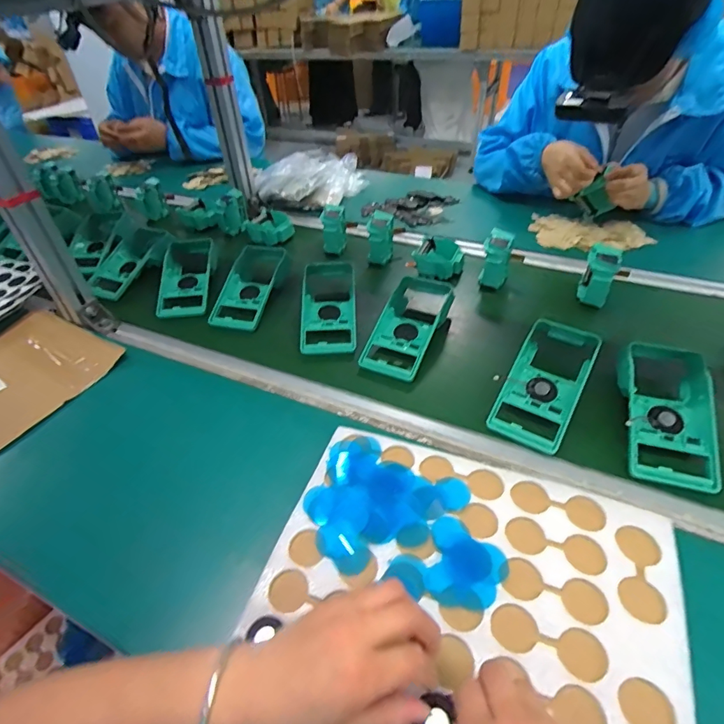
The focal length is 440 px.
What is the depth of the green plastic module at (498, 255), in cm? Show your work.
Opposite edges: (501, 229), (490, 290)
True size ≈ 10.2 cm
Size in the image = √((501 − 490)² + (290 − 229)²) = 62 px
Depth = focal length × true size / size in the image = 440 × 10.2 / 62 = 72.4 cm
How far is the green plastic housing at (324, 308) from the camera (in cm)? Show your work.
Opposite edges: (328, 262), (328, 354)
True size ≈ 14.2 cm
Size in the image = 354 − 262 = 92 px
Depth = focal length × true size / size in the image = 440 × 14.2 / 92 = 67.9 cm
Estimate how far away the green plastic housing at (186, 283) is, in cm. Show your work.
Opposite edges: (192, 239), (180, 318)
True size ≈ 13.8 cm
Size in the image = √((192 − 180)² + (318 − 239)²) = 80 px
Depth = focal length × true size / size in the image = 440 × 13.8 / 80 = 75.9 cm
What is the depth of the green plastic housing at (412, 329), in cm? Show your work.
Opposite edges: (434, 280), (385, 376)
True size ≈ 15.3 cm
Size in the image = √((434 − 385)² + (376 − 280)²) = 108 px
Depth = focal length × true size / size in the image = 440 × 15.3 / 108 = 62.3 cm
